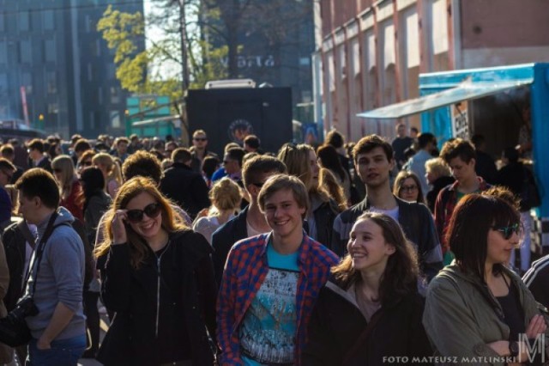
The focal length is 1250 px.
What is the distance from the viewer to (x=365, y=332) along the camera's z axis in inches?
212

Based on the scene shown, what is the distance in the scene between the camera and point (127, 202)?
653 centimetres

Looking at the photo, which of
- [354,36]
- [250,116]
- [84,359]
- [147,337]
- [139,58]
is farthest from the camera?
[139,58]

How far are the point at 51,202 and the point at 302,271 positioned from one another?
6.68 ft

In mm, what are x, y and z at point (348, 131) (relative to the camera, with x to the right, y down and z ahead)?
(2682, -1845, 45312)

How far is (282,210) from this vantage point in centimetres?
616

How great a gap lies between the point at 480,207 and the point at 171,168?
316 inches

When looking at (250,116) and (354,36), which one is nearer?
(250,116)

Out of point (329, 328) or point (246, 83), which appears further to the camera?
point (246, 83)

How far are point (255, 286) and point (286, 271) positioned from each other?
0.17 meters

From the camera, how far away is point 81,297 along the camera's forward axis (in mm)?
7250

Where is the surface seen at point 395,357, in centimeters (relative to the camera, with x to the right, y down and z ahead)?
(52, 75, 536)

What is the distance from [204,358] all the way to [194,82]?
51.5 meters

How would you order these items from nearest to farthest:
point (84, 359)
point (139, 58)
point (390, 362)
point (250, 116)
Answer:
point (390, 362) → point (84, 359) → point (250, 116) → point (139, 58)

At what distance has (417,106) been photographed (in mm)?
19422

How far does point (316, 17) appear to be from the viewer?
2318 inches

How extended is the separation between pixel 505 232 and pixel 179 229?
2.11m

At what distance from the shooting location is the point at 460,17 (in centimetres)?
2808

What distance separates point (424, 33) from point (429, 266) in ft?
79.6

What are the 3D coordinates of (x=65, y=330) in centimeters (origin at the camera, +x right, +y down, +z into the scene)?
(-121, 85, 727)

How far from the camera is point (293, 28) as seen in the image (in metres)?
77.4

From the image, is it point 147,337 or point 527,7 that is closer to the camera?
point 147,337

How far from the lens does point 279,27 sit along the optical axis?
72312 millimetres
